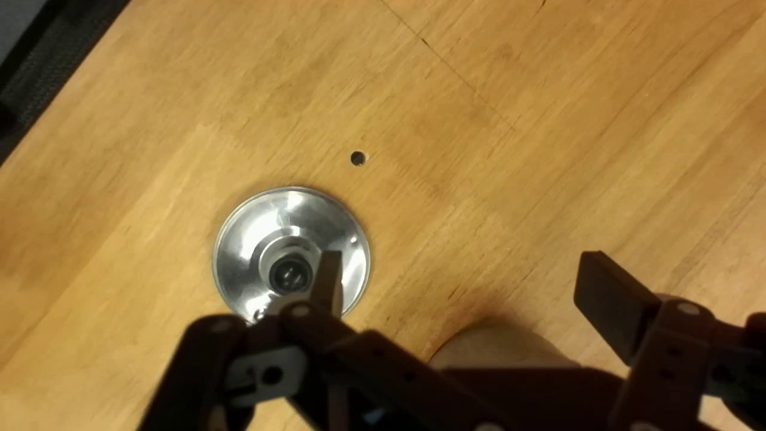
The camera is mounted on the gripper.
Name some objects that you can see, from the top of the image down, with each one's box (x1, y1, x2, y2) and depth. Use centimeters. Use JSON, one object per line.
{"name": "silver metal lid", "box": [212, 187, 370, 322], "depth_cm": 26.0}
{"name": "beige round object", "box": [429, 323, 579, 369], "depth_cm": 27.6}

